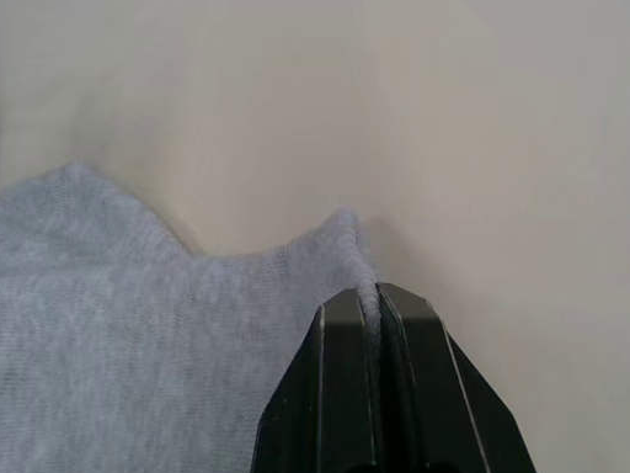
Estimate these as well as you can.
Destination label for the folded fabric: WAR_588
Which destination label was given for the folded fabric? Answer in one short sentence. The destination label is WAR_588.
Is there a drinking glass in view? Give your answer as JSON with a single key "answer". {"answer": "no"}
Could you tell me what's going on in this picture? A dark gripper reaches in from the bottom of the view and has the edge of a piece of grey knit fabric between its jaws. The fabric spreads across the lower left, resting on a plain, pale surface. Nothing else stands out in the scene.
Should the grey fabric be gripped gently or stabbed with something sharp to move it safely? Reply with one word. Gently
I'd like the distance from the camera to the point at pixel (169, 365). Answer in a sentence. The estimated depth of the point at pixel (169, 365) from the camera is 11.9cm.
